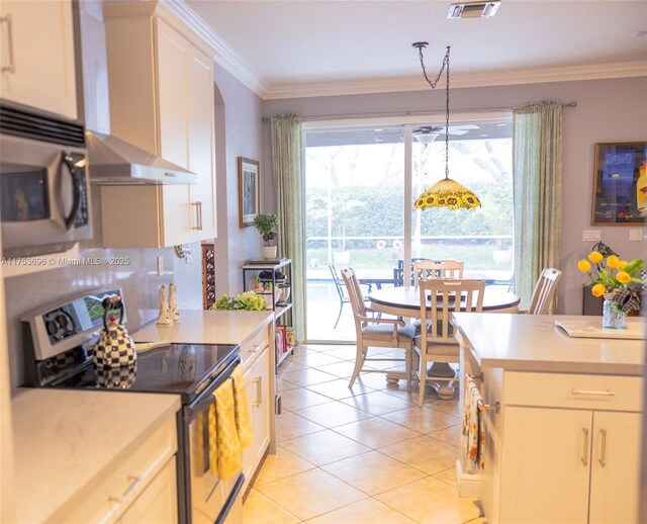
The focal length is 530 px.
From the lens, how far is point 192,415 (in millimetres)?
1828

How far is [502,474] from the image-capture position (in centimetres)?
208

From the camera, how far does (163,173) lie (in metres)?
2.05

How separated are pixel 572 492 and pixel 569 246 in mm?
3727

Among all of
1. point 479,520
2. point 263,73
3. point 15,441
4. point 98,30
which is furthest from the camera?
point 263,73

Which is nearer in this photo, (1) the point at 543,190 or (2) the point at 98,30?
(2) the point at 98,30

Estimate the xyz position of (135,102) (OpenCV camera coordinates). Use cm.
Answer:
(-83, -71, 236)

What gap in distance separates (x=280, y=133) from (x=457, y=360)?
3.04 m

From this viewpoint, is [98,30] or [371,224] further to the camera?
[371,224]

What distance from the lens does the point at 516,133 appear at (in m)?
5.27

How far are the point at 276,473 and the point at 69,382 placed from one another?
1.49m

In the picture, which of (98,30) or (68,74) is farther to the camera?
(98,30)

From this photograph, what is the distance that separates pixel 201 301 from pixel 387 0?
2352mm

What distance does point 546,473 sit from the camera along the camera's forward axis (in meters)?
2.05

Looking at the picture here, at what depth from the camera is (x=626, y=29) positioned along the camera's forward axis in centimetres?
402

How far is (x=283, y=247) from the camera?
226 inches

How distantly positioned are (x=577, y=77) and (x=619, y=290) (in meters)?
3.50

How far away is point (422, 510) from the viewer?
8.74 ft

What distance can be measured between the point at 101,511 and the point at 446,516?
1847 millimetres

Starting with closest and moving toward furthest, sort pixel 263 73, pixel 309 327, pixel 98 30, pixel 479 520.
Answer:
pixel 98 30, pixel 479 520, pixel 263 73, pixel 309 327

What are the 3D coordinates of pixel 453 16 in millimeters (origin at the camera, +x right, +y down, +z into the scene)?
(878, -1657, 3588)

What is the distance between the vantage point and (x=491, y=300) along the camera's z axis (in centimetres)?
416

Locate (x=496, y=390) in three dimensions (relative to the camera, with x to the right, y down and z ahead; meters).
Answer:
(0.70, 0.52, 2.13)
